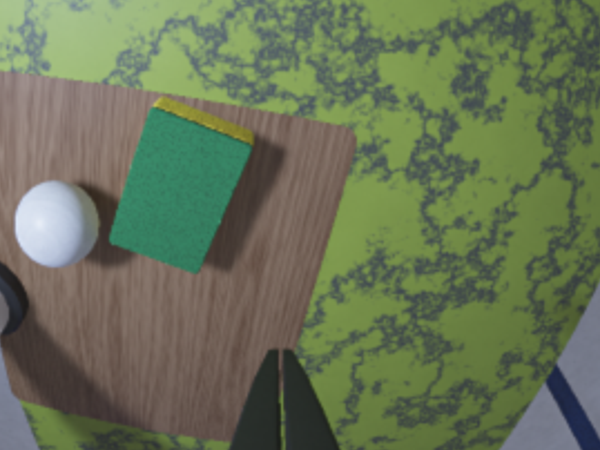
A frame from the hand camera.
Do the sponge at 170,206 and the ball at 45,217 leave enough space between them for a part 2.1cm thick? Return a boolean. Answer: False
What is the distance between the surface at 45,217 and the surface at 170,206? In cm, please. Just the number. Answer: 9.1
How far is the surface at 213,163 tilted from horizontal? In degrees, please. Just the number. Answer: 0
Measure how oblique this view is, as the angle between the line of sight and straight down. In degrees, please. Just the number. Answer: 30
